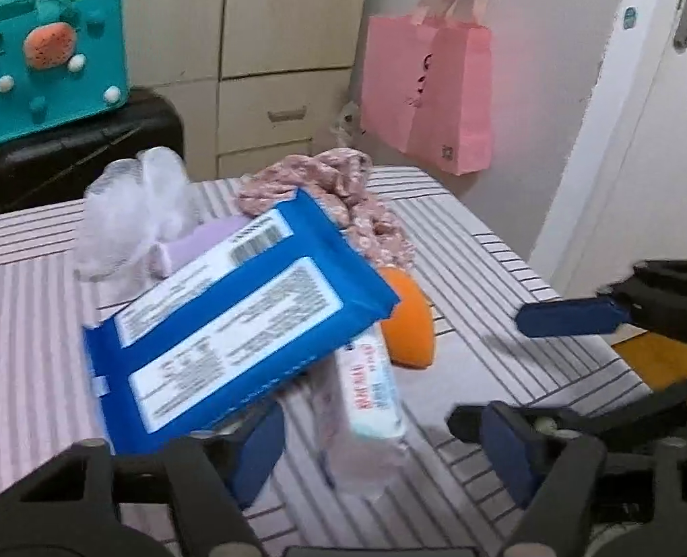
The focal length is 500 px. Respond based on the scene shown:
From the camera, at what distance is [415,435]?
8.40 inches

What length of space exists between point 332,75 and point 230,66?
26.7 centimetres

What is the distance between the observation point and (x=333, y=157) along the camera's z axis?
0.915 feet

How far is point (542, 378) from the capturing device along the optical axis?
0.823 feet

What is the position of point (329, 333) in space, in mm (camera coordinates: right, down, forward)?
(-5, 20, 183)

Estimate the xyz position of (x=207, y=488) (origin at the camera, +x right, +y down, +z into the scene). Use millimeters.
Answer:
(-24, 36, 80)

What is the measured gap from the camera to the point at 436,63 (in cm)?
81.4

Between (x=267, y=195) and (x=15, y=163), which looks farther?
(x=15, y=163)

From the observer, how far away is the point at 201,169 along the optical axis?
1.112 meters

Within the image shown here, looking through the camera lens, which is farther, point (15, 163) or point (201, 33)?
point (201, 33)

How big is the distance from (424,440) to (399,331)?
51 millimetres

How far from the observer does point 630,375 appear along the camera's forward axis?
26.1 cm

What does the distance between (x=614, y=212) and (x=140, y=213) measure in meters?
0.854

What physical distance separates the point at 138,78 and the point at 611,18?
2.790ft

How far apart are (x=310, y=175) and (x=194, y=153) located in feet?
2.918

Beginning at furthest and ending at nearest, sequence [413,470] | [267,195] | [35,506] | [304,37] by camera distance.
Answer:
1. [304,37]
2. [267,195]
3. [413,470]
4. [35,506]

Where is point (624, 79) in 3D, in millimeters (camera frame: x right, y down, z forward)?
(423, -309, 637)

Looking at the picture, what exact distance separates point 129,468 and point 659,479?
0.097 m

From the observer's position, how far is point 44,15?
22.09 inches

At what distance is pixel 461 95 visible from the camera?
2.523 ft

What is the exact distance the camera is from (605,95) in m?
0.643

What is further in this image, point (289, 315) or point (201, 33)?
point (201, 33)

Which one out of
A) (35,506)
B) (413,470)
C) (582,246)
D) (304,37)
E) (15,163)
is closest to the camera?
(35,506)
